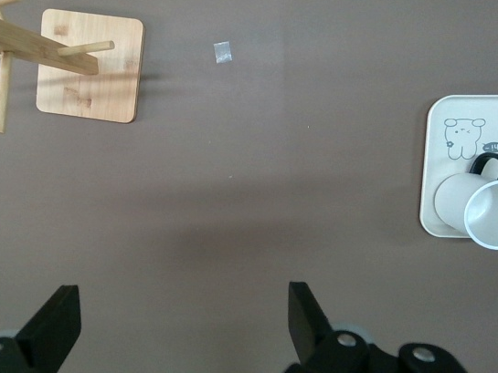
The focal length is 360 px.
in-plane offset from the gripper axis to the small pale scrap at (223, 52) - 3 cm right; 19 cm up
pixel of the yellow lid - not visible
